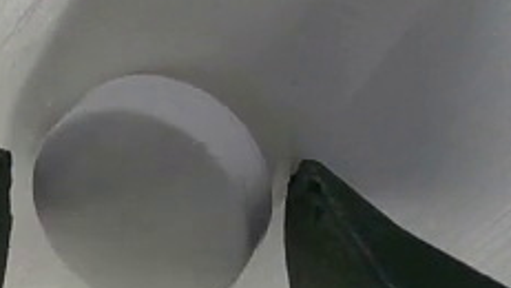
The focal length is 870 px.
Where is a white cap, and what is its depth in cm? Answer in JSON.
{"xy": [149, 176], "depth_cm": 14.0}
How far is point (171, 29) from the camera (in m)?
0.142
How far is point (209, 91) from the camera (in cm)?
14.6
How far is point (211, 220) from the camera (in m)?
0.141
